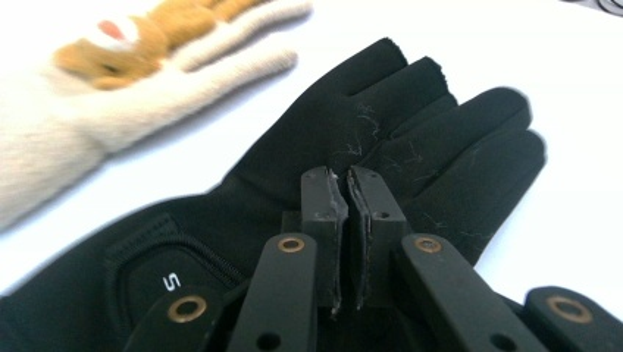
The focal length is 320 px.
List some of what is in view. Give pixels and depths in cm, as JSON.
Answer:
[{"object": "black glove", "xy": [441, 138], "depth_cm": 13.4}]

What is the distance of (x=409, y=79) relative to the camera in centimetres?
14.5

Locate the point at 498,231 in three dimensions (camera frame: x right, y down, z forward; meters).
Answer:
(0.070, 0.021, 0.119)

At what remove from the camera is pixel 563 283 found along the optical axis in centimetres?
12.3

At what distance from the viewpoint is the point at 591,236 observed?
0.133 meters

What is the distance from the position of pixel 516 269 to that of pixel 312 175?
0.090 m

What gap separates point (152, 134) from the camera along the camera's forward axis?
0.494 ft

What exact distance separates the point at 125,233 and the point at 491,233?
4.70 inches

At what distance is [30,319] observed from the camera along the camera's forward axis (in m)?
0.082

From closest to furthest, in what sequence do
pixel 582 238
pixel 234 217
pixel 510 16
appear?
pixel 234 217 < pixel 582 238 < pixel 510 16

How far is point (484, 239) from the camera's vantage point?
0.360 ft

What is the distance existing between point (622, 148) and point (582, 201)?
0.043 m

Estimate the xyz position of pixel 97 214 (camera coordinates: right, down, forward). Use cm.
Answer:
(-8.8, 1.6, 13.1)

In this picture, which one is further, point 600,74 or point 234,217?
point 600,74

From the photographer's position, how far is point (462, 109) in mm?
144

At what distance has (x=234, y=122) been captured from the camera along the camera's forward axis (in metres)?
0.157

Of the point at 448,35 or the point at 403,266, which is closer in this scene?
the point at 403,266

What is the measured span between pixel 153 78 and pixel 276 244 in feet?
0.363
